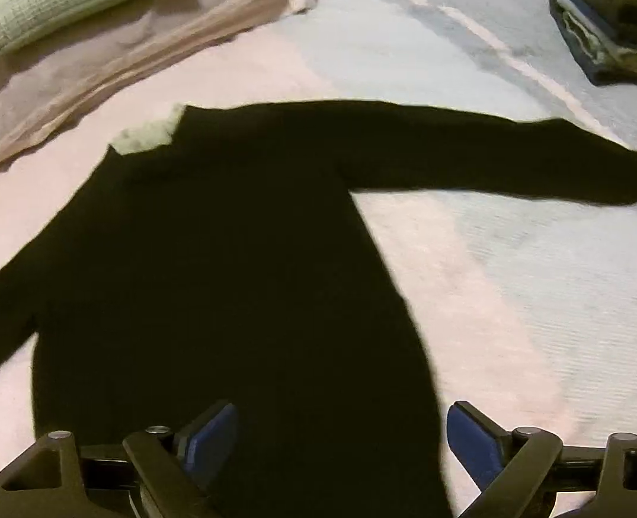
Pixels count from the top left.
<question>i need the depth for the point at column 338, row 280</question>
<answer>Around 38.2 centimetres</answer>
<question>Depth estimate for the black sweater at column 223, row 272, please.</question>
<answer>Around 40.3 centimetres</answer>
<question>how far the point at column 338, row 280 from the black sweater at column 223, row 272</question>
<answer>Around 10.7 centimetres</answer>
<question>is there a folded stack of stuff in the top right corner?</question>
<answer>Yes, there's a folded stack of dark cloth there.</answer>
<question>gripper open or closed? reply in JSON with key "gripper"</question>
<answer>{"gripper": "open"}</answer>
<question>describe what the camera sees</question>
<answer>A black long-sleeved top is spread out on a pale pink and grey cover, with folded fabric in the upper corners and two blue-tipped gripper fingers at the bottom.</answer>
